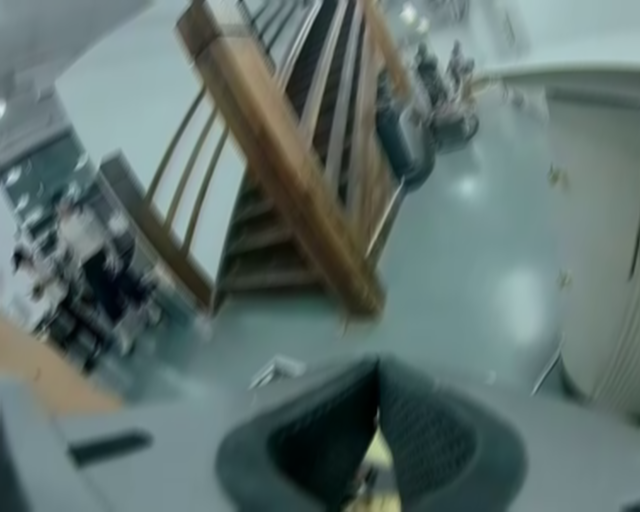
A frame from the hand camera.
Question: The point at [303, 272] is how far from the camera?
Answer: 137.9 cm

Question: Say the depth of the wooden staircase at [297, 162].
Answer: 77.4 cm

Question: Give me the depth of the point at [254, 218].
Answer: 192.2 cm

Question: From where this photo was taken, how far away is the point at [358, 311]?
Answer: 106.2 cm

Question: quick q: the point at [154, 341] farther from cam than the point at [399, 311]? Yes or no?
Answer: yes

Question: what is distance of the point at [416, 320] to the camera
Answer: 93.0 cm

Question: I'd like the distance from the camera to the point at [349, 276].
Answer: 94.3 cm

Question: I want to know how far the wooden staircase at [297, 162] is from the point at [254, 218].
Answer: 121.9 cm

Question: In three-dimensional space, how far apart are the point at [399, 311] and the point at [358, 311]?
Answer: 16.9 cm

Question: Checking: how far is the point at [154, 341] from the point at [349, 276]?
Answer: 204.5 cm

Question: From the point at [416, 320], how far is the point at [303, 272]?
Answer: 65.2 cm

